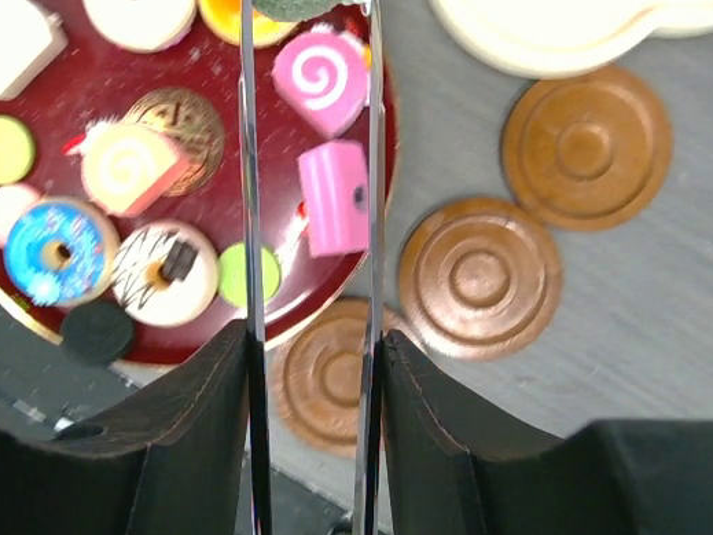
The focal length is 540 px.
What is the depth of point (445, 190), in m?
0.363
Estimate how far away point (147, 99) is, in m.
0.357
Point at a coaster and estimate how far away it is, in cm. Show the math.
Position in the image: (587, 138)
Edges: (506, 169), (671, 134)
Apparent size = √((671 − 506)² + (169 − 134)²) = 169 px
Actual size ≈ 10.9 cm
Distance = focal length × actual size ÷ apparent size = 540 × 10.9 ÷ 169 = 34.8 cm
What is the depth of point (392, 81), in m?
0.336
